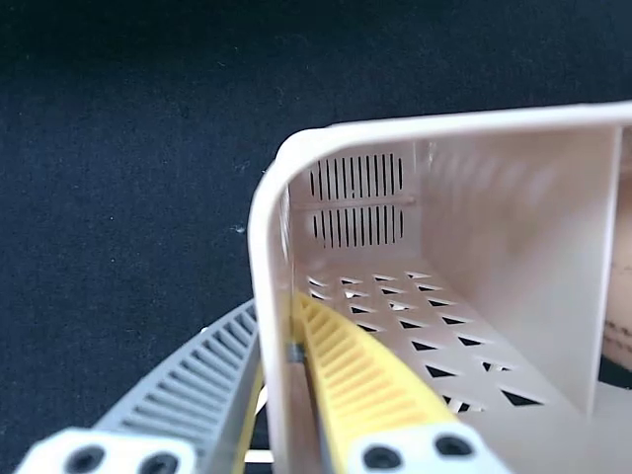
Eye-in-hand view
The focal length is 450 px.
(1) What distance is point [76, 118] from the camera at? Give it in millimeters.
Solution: 289 mm
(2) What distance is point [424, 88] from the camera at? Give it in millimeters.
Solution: 279 mm
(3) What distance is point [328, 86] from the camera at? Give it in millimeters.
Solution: 284 mm
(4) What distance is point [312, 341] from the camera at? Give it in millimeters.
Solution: 109 mm
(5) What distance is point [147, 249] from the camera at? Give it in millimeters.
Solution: 294 mm
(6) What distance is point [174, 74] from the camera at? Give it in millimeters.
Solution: 287 mm
